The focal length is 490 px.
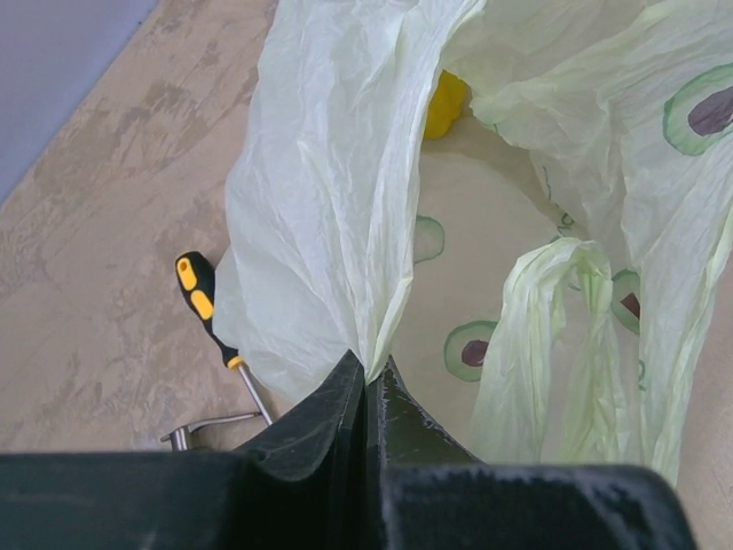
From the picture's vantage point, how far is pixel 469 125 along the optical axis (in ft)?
1.133

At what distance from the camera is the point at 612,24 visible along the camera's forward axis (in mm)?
225

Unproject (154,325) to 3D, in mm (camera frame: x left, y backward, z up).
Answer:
(178, -423, -43)

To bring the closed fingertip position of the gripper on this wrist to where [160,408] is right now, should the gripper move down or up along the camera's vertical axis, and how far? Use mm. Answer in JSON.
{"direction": "down", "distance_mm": 81}

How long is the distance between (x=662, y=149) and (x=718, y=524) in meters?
0.191

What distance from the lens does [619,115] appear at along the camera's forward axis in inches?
9.15

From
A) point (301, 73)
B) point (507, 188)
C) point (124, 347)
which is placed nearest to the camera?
point (301, 73)

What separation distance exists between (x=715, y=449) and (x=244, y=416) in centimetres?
29.6

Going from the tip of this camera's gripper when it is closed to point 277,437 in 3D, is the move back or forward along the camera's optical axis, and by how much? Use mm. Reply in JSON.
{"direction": "back", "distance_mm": 65}

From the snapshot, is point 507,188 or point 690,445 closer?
point 690,445

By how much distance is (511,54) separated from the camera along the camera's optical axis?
249 millimetres

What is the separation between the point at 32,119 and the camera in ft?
1.820

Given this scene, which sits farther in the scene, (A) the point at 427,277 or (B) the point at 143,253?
(B) the point at 143,253

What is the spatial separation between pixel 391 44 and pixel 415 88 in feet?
0.059

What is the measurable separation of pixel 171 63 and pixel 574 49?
0.401m

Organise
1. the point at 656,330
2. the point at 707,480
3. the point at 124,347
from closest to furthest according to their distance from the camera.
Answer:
the point at 656,330
the point at 707,480
the point at 124,347

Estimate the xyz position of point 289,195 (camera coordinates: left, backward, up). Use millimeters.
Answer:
(24, -157, 25)

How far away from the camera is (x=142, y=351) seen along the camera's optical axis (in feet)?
1.387

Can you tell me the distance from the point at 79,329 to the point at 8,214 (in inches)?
7.38

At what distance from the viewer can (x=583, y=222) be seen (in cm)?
28.3

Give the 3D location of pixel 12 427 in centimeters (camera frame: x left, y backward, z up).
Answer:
(32.4, -46.6, -14.0)

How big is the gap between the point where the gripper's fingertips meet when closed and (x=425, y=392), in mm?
176

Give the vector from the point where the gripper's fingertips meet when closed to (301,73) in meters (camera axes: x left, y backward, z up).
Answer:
(0.022, -0.011, 0.090)

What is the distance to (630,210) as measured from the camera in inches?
9.05

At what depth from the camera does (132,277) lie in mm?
447

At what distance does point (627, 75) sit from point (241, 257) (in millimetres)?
194

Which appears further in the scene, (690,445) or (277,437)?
(690,445)
